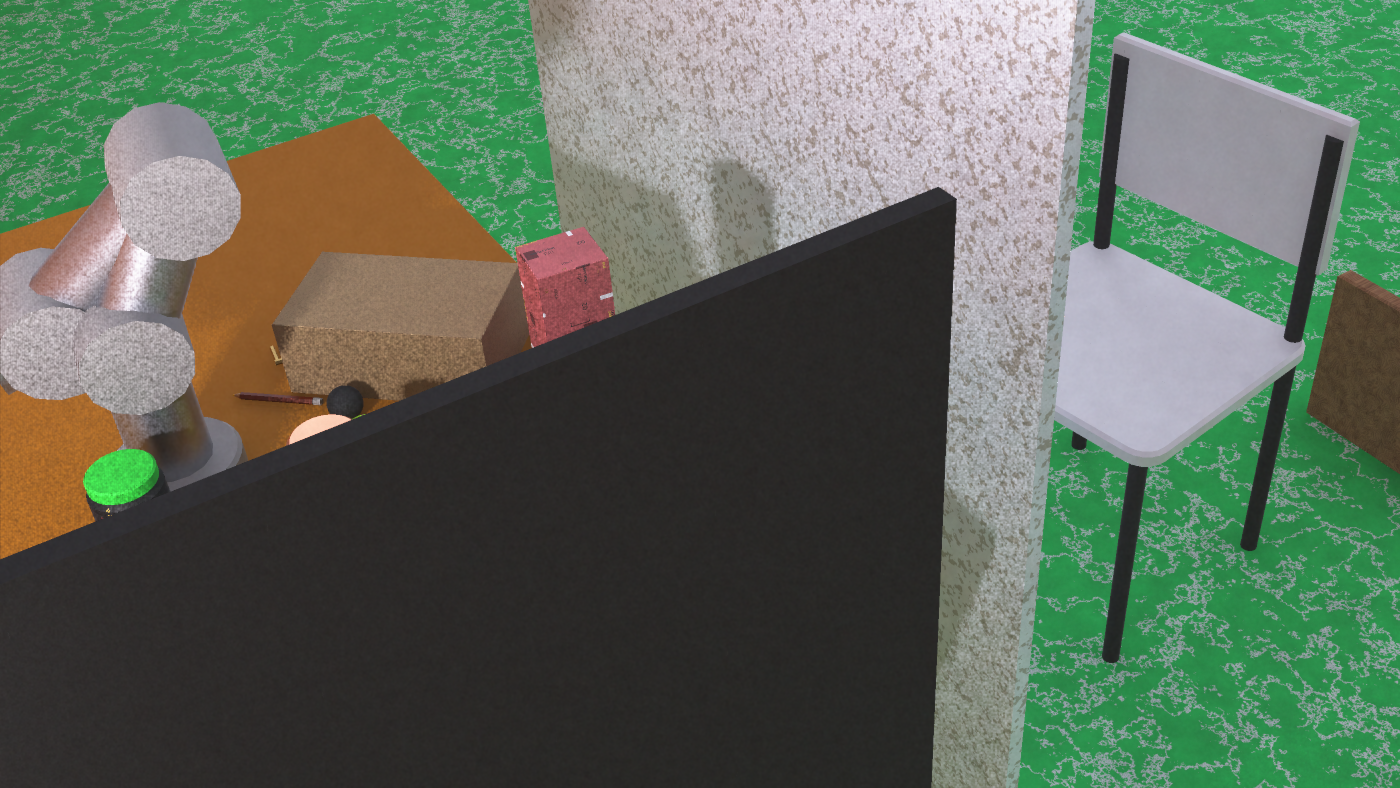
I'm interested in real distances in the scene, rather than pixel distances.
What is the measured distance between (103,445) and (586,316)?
1.850 feet

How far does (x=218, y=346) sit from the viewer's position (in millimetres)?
1847

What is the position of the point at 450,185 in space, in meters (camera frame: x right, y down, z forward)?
(-0.629, -0.525, 3.917)

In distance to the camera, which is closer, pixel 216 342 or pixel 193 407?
pixel 193 407

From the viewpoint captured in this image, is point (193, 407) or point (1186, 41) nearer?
point (193, 407)

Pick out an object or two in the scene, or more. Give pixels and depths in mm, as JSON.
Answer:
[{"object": "box", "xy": [398, 323], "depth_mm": 1693}]

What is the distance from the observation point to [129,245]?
1.454 meters

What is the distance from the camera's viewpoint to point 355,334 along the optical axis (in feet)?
5.551

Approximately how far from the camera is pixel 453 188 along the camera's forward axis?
153.73 inches

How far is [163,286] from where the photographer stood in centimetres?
148.0

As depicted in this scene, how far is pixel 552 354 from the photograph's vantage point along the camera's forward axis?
955 millimetres

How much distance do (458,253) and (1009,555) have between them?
2.570ft

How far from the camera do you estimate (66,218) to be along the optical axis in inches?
82.83

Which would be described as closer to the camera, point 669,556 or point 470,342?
point 669,556

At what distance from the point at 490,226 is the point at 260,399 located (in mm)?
2041

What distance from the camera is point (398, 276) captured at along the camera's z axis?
176.5 cm

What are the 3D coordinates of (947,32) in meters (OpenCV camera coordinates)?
(0.230, -0.336, 1.446)

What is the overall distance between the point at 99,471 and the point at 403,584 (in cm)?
62.8
